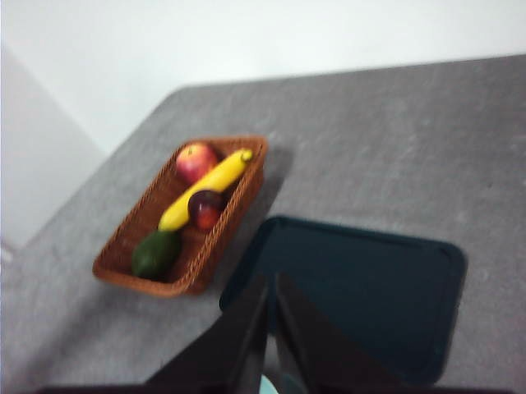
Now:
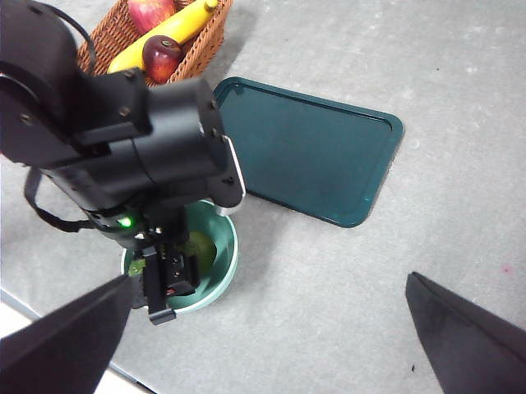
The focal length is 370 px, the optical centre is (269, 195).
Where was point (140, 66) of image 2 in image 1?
[187, 217]
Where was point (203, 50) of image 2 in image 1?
[243, 197]
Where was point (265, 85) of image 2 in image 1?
[306, 222]
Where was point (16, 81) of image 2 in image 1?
moved
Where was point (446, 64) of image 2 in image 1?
[498, 179]
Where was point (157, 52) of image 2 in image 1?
[201, 205]
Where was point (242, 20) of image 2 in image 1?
[279, 159]
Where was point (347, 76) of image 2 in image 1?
[390, 203]
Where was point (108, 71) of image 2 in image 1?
[159, 225]
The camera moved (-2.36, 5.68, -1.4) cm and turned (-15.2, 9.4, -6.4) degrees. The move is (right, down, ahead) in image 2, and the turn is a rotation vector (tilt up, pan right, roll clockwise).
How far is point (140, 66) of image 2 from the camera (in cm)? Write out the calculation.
Match in image 1: (187, 217)
Lens distortion: small
Corrected for the turn = (187, 217) rotated by (15.2, -9.4, 6.4) degrees = (121, 102)
Shift in y = 102 - 66 = 36 px
Pixels from centre = 102 - 195 = -93 px
Depth = (focal length * move down - pixels from centre * move ahead) / shift = (370 * 5.68 - (-93) * (-1.4)) / 36 = (2101.6 - 130.2) / 36 = 1971.4 / 36 = 54.8 cm
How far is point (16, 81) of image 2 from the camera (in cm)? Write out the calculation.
Match in image 1: it moved, so can't triangulate
Depth: about 17.1 cm
